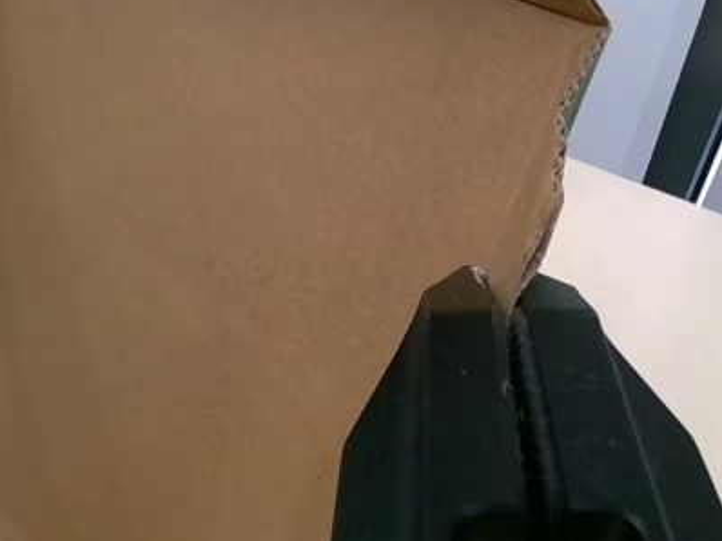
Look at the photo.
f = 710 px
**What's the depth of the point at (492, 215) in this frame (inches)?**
4.5 in

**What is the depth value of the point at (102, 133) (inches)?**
7.4 in

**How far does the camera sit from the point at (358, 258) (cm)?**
13.2 cm

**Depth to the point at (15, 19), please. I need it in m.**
0.213 m

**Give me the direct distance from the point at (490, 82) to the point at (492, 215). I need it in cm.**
2.2 cm

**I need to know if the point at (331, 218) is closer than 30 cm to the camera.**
yes

